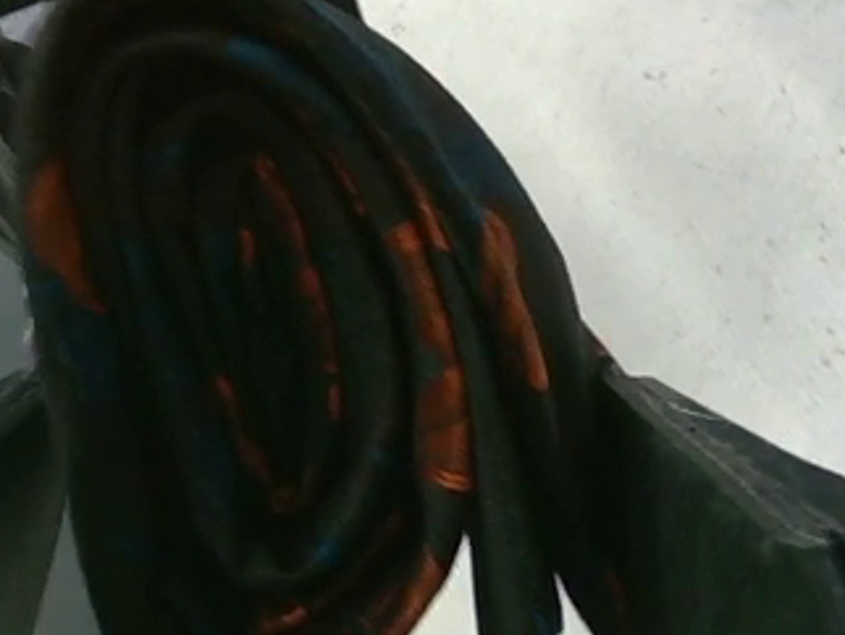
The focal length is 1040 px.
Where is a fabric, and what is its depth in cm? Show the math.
Pixel: (324, 360)
Edge pixels: (65, 422), (593, 382)
Apparent span = √((593 - 65)² + (422 - 382)²) = 530 px
Real span ≈ 5.7 cm
Depth = focal length · real span / apparent span = 1040 · 5.7 / 530 = 11.2 cm
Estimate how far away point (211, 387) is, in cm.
11.3
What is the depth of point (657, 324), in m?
0.360
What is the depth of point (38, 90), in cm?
10.6
